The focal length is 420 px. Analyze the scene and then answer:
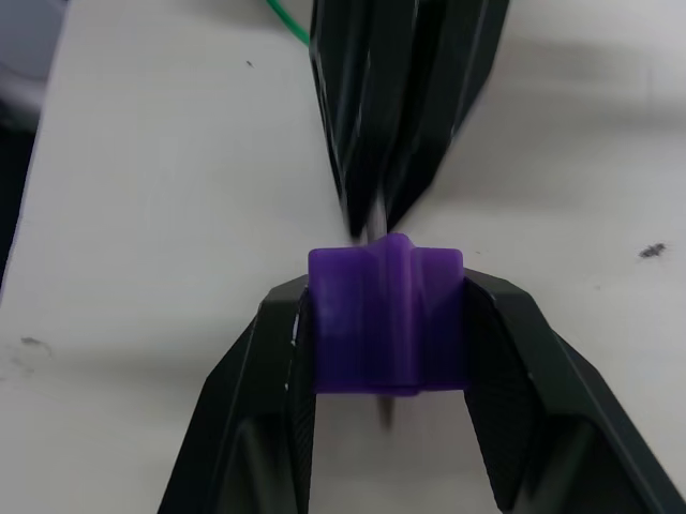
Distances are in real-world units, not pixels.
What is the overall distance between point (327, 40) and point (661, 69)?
0.370ft

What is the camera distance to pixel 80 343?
0.322 ft

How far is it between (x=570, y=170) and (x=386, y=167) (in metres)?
0.06

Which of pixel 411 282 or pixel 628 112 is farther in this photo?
pixel 628 112

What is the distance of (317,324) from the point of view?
8.3 cm

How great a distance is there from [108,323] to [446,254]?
0.08 m

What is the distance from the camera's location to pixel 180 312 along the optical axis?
0.10 m

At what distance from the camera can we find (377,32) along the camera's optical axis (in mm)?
73

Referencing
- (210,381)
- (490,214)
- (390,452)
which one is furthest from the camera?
(490,214)

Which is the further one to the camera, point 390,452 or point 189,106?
point 189,106

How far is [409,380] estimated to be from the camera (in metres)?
0.07

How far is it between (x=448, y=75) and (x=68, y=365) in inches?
4.09

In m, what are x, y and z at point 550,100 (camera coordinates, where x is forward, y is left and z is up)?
(0.118, -0.059, 0.044)

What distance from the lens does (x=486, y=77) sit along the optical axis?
0.267ft

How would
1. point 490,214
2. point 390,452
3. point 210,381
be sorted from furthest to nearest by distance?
point 490,214, point 390,452, point 210,381

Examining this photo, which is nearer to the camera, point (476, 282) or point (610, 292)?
point (476, 282)

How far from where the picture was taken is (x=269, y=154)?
0.11 m

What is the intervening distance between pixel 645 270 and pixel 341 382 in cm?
8.9

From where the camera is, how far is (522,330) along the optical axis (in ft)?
0.22

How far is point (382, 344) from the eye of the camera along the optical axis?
78 mm

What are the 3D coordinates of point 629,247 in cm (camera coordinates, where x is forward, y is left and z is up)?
(11.2, -7.7, 0.2)

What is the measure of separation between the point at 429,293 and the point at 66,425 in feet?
0.28

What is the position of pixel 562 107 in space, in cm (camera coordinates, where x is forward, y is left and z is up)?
(11.8, -6.2, 4.2)
